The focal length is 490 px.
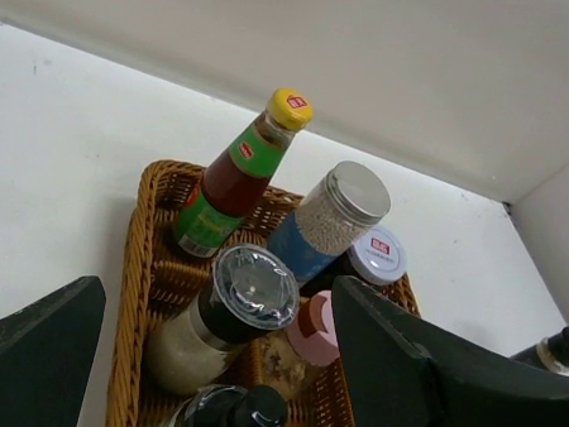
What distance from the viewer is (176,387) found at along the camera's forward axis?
360mm

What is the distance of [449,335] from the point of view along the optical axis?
0.100 m

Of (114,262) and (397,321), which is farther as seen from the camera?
(114,262)

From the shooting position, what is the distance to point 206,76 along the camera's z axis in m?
0.678

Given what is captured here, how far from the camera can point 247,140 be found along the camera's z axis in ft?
1.233

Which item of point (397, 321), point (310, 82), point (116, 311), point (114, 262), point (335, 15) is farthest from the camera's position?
point (310, 82)

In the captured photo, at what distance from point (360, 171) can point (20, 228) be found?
293 mm

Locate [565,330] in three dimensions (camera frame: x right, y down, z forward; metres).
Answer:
(0.302, 0.127, 0.559)

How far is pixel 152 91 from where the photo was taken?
0.610m

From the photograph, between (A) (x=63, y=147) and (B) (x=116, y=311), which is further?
(A) (x=63, y=147)

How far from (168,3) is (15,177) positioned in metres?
0.299

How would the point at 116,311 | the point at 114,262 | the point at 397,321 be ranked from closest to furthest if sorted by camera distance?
the point at 397,321 → the point at 116,311 → the point at 114,262

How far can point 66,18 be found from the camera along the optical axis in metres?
0.590

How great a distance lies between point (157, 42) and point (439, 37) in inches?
14.69

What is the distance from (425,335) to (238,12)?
596 millimetres

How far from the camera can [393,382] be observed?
94mm

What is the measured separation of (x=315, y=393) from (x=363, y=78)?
460 millimetres

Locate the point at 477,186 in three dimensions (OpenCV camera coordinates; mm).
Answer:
(346, -48, 933)

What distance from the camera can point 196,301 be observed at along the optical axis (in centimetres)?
32.9

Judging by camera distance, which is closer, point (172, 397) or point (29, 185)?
point (172, 397)

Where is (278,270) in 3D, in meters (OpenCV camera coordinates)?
(-0.004, 0.038, 0.329)

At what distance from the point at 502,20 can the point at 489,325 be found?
39.9 centimetres

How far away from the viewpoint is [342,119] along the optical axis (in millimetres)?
775
